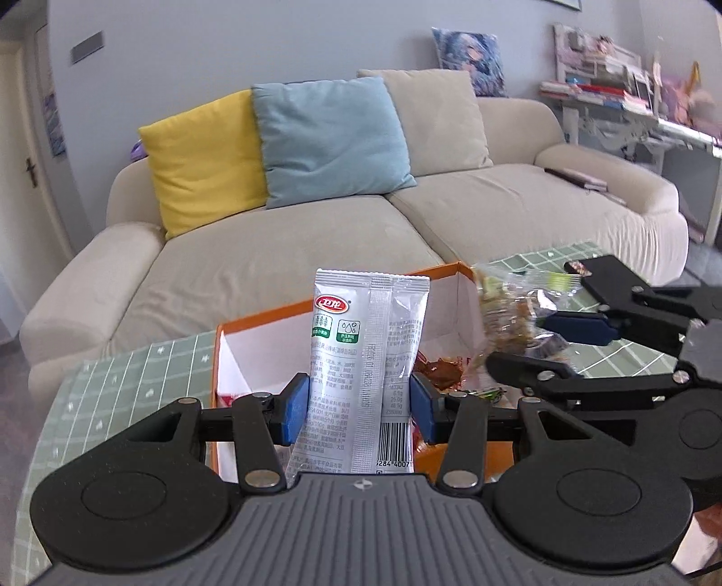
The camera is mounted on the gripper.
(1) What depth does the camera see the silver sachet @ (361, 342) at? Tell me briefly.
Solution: Close to 15.7 cm.
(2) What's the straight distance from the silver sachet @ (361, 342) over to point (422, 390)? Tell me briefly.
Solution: Somewhere around 4.3 cm.
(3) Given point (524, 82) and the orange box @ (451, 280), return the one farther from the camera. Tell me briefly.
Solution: Point (524, 82), it's more distant.
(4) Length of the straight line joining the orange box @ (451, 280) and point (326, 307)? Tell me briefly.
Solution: Just about 26.7 cm.
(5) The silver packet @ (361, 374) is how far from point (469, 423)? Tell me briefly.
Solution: Just about 7.1 cm.
